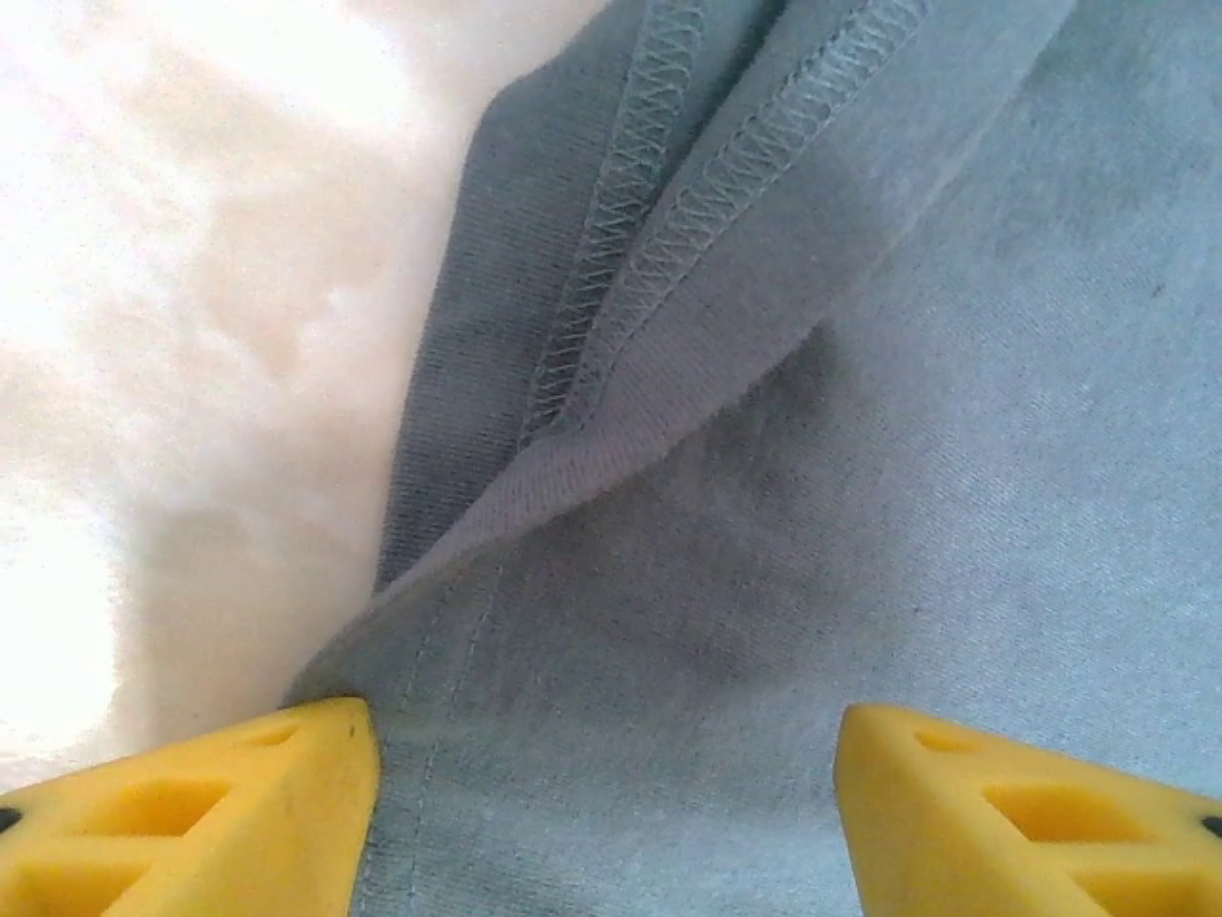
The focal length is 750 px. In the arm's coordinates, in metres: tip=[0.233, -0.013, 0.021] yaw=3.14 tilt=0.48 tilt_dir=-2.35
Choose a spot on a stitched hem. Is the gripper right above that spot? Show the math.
Stitched hem: at (631, 209)
Going straight down, the gripper lands at: (585, 713)
Gap right in the image: about 0.004 m
Gap up in the image: about 0.065 m
Image right, in the arm's axes = (cos(yaw), sin(yaw)) = (cos(3.14), sin(3.14)) = (-1.000, 0.002)
Image up, in the arm's axes = (-sin(yaw), cos(yaw)) = (-0.002, -1.000)
Move = gap right * image right + gap up * image up = 0.004 * (-1.000, 0.002) + 0.065 * (-0.002, -1.000) = (-0.004, -0.065) m
New position = tip + move = (0.233, -0.013) + (-0.004, -0.065) = (0.229, -0.078) m
Distance to move = sqrt((-0.004)^2 + (-0.065)^2) = 0.065 m
Lined up (within 0.02 m)? 0.065 >= 0.02, so no
